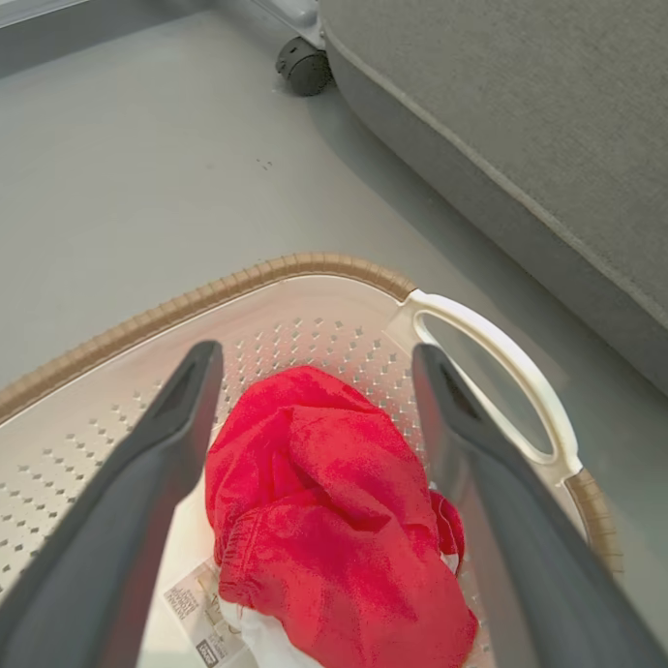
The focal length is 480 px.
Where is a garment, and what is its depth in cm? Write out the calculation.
Location: (322, 504)
Endpoints: (284, 628), (409, 447)
Apparent span = sqrt((409 - 284)**2 + (628 - 447)**2) = 220 px
Real span ~ 11.7 cm
Distance from the camera = focal length * real span / apparent span = 480 * 11.7 / 220 = 25.5 cm
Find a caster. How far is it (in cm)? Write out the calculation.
Location: (303, 66)
Endpoints: (290, 41), (318, 93)
Apparent span = sqrt((318 - 290)**2 + (93 - 41)**2) = 59 px
Real span ~ 6.2 cm
Distance from the camera = focal length * real span / apparent span = 480 * 6.2 / 59 = 50.4 cm
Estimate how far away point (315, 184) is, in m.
0.48
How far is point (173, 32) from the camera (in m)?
0.57
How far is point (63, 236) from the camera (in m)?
0.42
